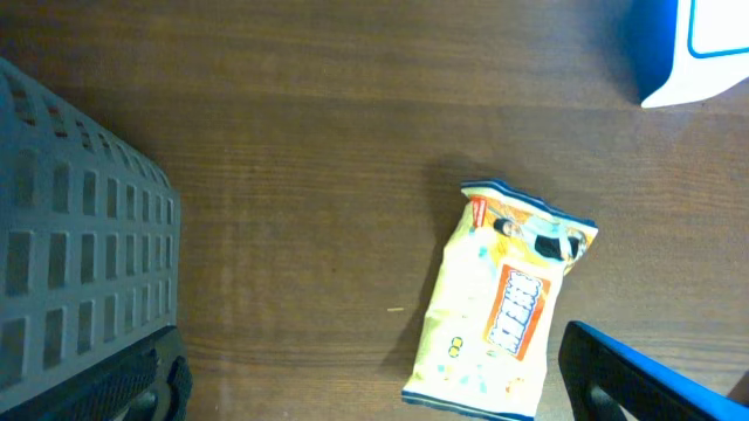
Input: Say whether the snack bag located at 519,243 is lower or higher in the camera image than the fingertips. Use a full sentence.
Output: In the camera image, the snack bag located at 519,243 appears higher than the fingertips.
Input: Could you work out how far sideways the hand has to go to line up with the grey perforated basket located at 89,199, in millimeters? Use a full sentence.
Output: The sideways correction needed to align the end effector with the grey perforated basket located at 89,199 is 154 millimeters to the left.
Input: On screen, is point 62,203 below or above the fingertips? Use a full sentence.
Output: In the image, point 62,203 is above the fingertips.
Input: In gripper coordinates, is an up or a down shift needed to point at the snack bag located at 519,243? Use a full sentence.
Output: To aim directly at the snack bag located at 519,243, the end effector must shift, in its own frame, down.
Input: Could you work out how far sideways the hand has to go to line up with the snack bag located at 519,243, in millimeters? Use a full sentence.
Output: The sideways correction needed to align the end effector with the snack bag located at 519,243 is 127 millimeters to the right.
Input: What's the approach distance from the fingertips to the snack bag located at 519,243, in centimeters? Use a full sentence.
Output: The forward offset of the snack bag located at 519,243 from the gripper's fingertips along the approach axis is 22.1 centimeters.
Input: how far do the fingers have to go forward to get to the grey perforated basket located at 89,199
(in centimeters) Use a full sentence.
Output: Measured along the approach axis, the fingertips are short of the grey perforated basket located at 89,199 by 11.3 centimeters.
